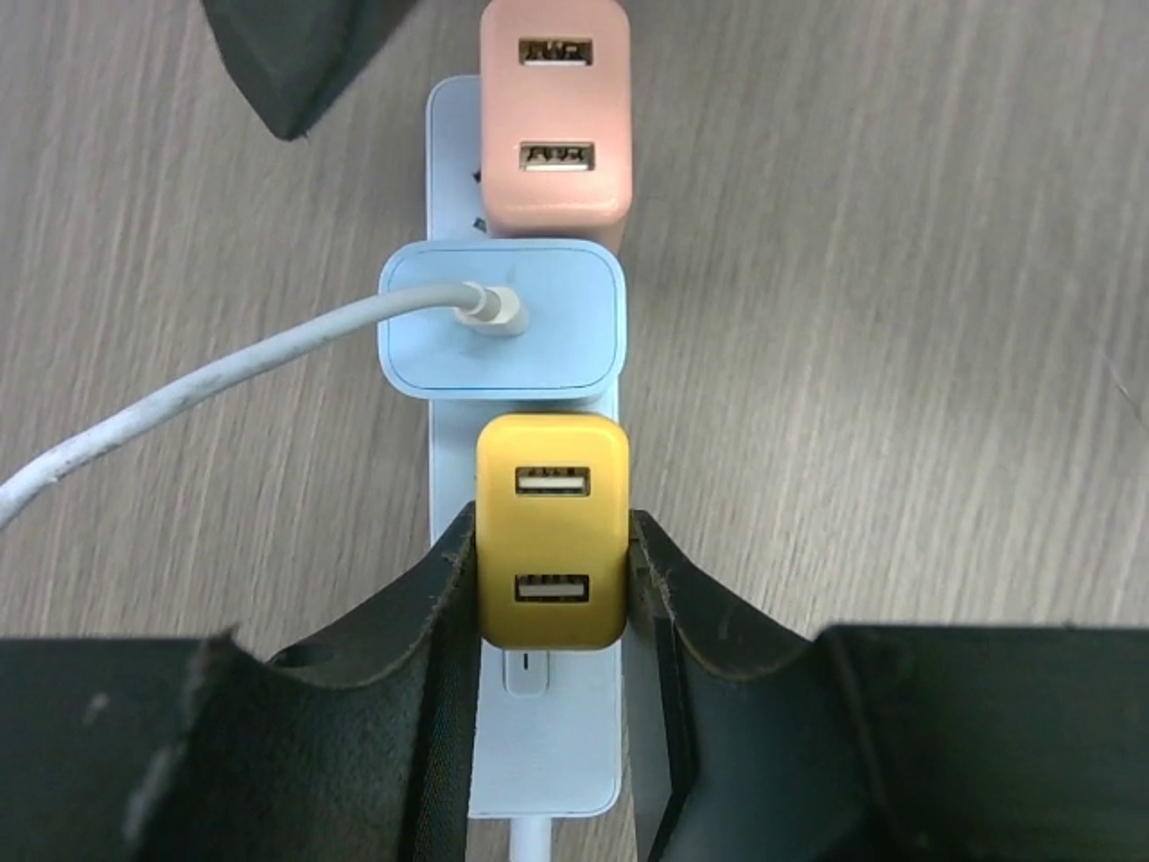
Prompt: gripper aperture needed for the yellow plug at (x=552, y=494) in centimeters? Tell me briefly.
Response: Just about 2.5 cm.

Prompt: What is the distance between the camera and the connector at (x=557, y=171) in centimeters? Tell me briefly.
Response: 11.6 cm or so.

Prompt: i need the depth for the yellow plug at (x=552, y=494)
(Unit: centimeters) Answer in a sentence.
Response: I'd estimate 11.8 cm.

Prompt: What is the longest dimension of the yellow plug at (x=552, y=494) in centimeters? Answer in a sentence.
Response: That's around 3.9 cm.

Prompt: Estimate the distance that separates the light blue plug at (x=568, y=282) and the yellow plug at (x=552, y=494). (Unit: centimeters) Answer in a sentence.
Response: They're about 3.6 cm apart.

